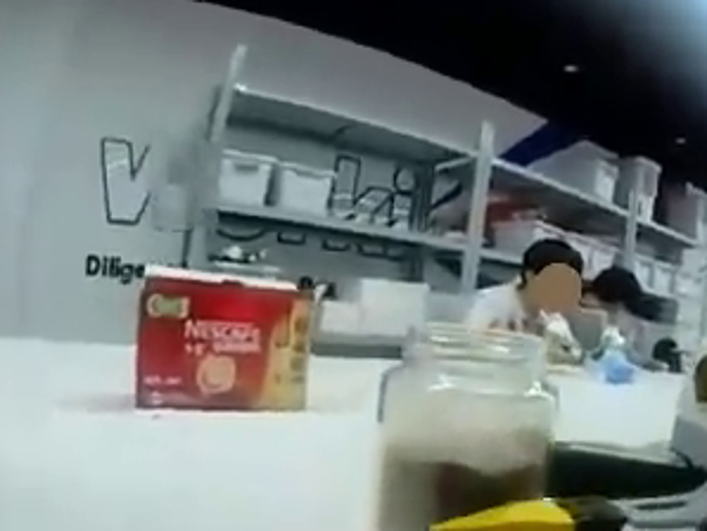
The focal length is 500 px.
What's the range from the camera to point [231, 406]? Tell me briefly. Looks like 0.652 meters.
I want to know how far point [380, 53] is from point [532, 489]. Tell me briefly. roughly 3.379 meters
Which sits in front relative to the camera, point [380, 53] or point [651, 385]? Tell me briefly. The nearer one is point [651, 385].
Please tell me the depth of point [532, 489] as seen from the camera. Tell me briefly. About 0.175 meters from the camera.
